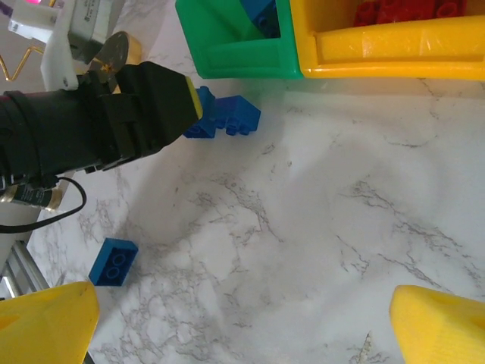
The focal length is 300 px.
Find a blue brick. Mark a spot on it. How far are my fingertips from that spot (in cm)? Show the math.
Where the fingertips would meet: pixel (244, 299), depth ≈ 9.3 cm
Blue brick: pixel (236, 115), depth ≈ 24.7 cm
Forward = object depth - fingertip depth = 24.7 - 9.3 = 15.4 cm
Right of the fingertips ≈ -0.5 cm
Down from the fingertips ≈ -9.3 cm
Total distance = sqrt(forward^2 + right^2 + down^2) = sqrt(15.4^2 + (-0.5)^2 + (-9.3)^2) = 18.0 cm
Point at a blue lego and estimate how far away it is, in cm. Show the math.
Position in the image: (111, 265)
Edges: (102, 285), (123, 240)
Size in pixels = sqrt((123 - 102)^2 + (285 - 240)^2) = 50 px
True size ≈ 5.3 cm
Depth = focal length * true size / size in pixels = 300 * 5.3 / 50 = 31.8 cm
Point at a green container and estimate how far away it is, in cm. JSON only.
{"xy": [229, 48], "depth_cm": 24.9}
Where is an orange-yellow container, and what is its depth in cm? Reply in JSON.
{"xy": [436, 48], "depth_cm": 15.0}
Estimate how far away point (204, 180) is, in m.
0.292
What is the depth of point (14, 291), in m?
0.526
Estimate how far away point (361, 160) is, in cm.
20.0
